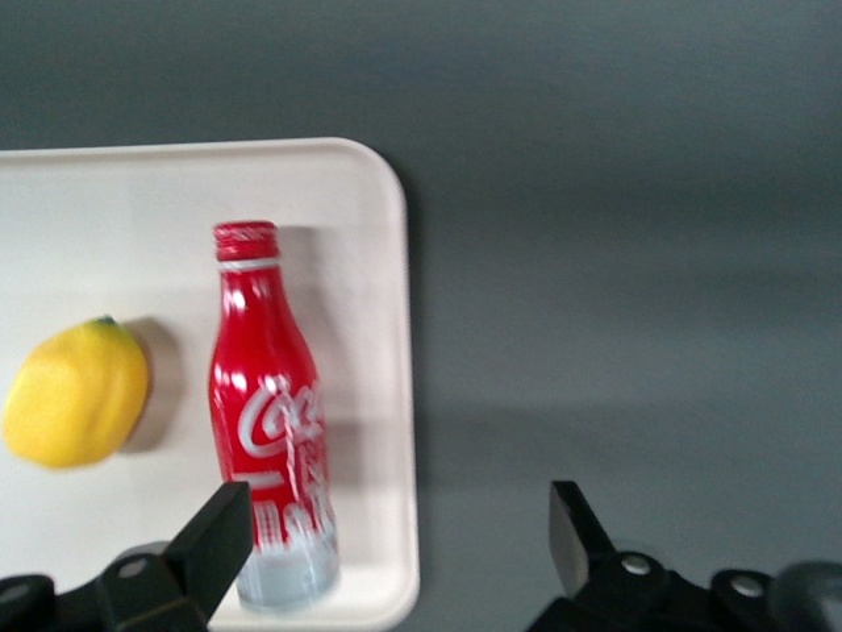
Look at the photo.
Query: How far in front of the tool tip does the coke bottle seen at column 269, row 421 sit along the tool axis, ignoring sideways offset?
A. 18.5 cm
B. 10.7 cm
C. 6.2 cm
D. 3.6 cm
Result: C
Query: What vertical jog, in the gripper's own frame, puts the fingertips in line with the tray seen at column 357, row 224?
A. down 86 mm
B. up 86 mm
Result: B
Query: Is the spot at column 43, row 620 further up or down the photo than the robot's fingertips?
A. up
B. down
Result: B
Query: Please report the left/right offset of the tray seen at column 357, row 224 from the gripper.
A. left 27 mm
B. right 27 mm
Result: A
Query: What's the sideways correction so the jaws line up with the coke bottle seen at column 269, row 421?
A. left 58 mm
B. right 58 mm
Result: A
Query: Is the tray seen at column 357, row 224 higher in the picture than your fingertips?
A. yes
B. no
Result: A
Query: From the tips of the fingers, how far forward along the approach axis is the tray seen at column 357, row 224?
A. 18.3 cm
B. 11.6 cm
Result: B
